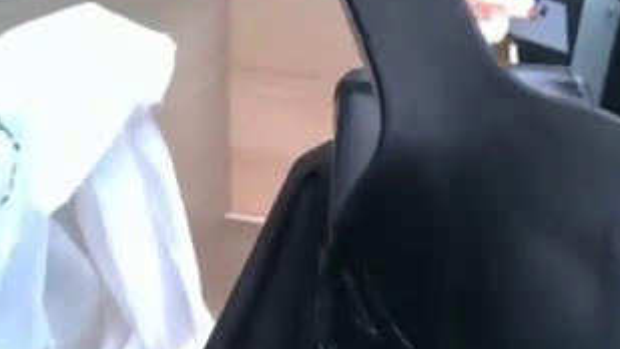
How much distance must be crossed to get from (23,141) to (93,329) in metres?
0.247

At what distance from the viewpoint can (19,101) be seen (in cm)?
38.7

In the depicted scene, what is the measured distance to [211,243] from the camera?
0.863 metres

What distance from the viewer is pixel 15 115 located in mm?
384

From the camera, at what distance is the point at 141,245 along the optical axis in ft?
1.766

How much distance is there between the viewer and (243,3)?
2.628 feet

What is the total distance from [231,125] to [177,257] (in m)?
0.341

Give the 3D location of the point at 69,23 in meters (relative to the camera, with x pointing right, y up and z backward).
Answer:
(-0.142, 0.091, -0.415)

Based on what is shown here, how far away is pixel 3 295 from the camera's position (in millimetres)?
373

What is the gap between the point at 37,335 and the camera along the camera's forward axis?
0.403 meters

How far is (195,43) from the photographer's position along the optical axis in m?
0.724

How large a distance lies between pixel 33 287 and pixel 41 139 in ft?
0.278

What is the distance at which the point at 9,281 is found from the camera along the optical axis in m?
0.372

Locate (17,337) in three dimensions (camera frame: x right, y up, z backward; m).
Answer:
(-0.164, -0.093, -0.388)

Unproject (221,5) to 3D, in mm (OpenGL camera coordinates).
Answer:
(-98, 195, -778)

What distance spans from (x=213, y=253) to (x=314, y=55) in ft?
0.956
